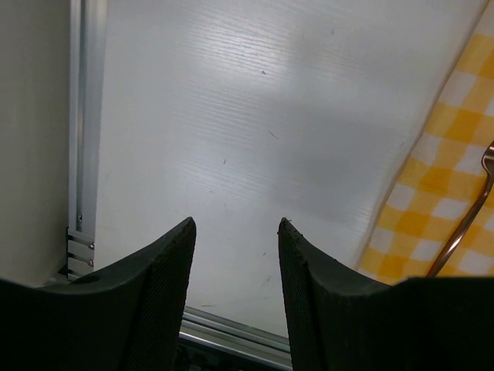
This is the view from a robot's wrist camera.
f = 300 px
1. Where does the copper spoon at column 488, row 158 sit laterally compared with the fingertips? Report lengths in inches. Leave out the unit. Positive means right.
8.5
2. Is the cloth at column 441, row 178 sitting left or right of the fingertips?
right
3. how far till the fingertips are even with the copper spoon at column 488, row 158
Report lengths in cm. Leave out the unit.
10.6
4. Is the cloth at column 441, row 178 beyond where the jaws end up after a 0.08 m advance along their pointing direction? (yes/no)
Yes.
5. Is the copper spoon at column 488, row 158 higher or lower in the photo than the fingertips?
Higher.
